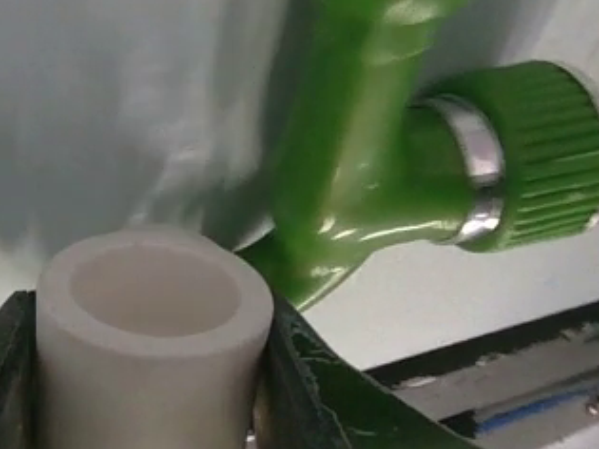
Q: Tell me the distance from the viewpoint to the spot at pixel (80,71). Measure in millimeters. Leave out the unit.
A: 126
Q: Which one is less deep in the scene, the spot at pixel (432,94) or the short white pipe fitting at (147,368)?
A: short white pipe fitting at (147,368)
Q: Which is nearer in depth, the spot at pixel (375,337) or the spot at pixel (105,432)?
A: spot at pixel (105,432)
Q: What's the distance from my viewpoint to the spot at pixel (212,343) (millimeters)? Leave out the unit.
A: 107
